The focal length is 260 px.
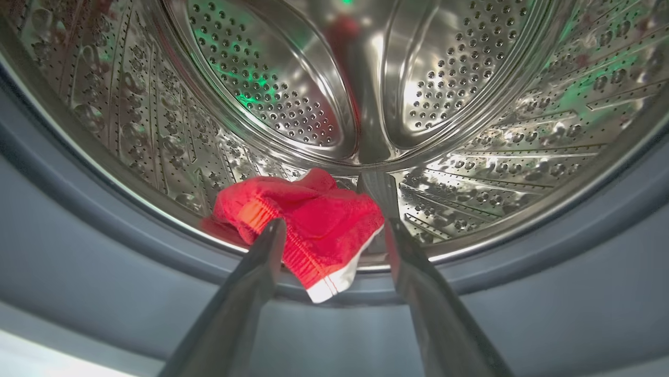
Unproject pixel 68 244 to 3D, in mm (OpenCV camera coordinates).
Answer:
(-153, 25, 141)

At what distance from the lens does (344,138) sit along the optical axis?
0.392 m

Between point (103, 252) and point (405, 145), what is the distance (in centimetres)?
35.5

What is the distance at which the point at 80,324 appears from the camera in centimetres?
12.7

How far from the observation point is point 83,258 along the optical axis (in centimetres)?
14.3

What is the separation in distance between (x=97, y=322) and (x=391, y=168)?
0.363 metres

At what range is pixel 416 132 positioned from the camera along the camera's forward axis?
36.5cm

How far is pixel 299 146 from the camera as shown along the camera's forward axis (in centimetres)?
38.8

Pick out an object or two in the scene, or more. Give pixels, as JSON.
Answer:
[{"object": "drum", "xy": [272, 94]}, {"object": "red garment", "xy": [313, 209]}]

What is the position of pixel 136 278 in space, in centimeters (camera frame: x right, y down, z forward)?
(-12.4, 4.9, 15.7)

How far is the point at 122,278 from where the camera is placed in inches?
5.99

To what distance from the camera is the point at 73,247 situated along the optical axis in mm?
142

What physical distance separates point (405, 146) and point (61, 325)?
0.384 metres

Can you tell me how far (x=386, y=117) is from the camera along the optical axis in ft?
1.193

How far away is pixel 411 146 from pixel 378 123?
5.9cm
